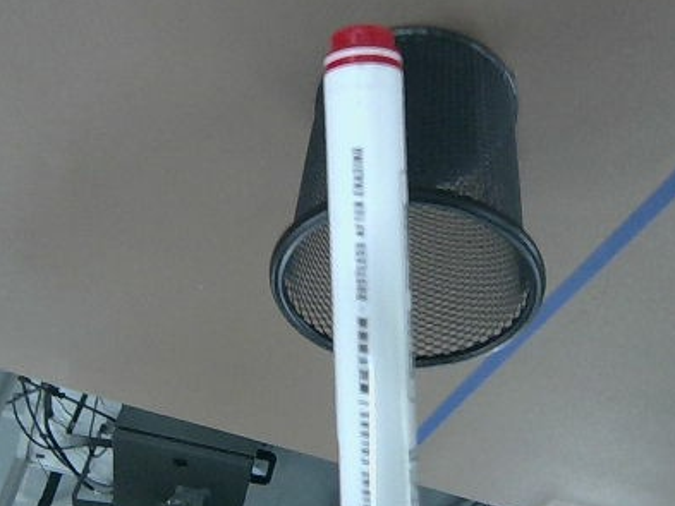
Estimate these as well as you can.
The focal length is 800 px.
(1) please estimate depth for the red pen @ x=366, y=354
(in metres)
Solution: 0.14 metres or so.
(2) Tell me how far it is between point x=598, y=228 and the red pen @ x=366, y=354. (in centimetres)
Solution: Estimated: 27 centimetres.
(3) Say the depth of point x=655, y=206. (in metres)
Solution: Roughly 0.37 metres from the viewpoint.
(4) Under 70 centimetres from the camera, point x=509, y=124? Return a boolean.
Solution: true
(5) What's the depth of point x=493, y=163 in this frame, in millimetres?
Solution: It's about 264 millimetres away.
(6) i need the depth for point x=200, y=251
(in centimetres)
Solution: It's 43 centimetres away.
